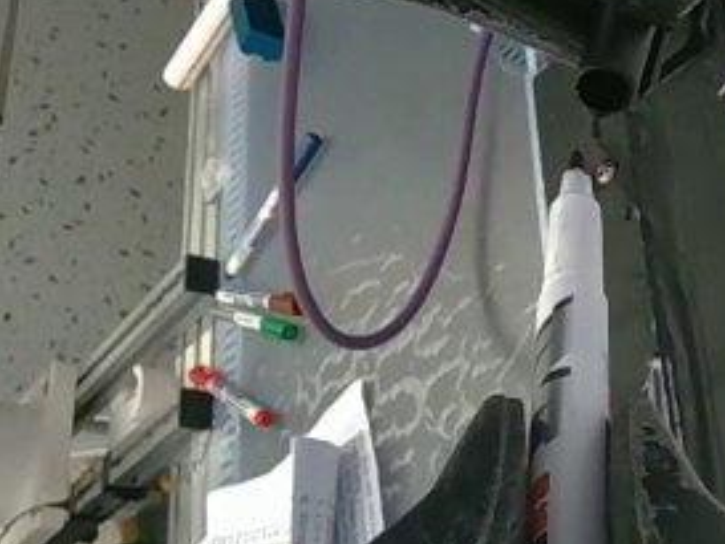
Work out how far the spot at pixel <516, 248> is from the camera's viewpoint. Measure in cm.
approximately 55.6 cm

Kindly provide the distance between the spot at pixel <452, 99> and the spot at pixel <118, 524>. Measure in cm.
approximately 56.5 cm

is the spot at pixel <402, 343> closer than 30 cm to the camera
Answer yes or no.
no

